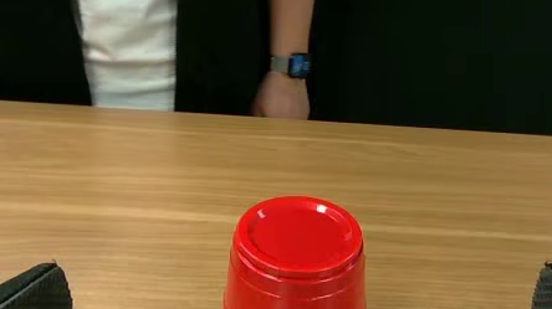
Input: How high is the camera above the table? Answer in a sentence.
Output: The camera is 0.257 m above the table.
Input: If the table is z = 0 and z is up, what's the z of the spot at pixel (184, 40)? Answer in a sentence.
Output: The spot at pixel (184, 40) is 0.093 m above the table.
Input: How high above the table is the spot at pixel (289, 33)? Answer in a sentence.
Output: Measured up from the table, the spot at pixel (289, 33) is at 0.105 m.
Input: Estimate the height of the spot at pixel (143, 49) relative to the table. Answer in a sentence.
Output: Measured up from the table, the spot at pixel (143, 49) is at 0.077 m.
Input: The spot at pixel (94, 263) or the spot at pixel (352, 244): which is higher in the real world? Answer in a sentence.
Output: The one that's higher is the spot at pixel (352, 244).
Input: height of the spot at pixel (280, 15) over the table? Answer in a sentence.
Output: Relative to the table, the height of the spot at pixel (280, 15) is 0.128 m.
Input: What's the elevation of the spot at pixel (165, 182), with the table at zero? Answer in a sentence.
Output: Relative to the table, the height of the spot at pixel (165, 182) is 0.000 m.
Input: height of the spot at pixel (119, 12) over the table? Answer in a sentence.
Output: The spot at pixel (119, 12) is 0.125 m above the table.
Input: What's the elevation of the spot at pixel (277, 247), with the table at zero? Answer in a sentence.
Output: Measured up from the table, the spot at pixel (277, 247) is at 0.113 m.
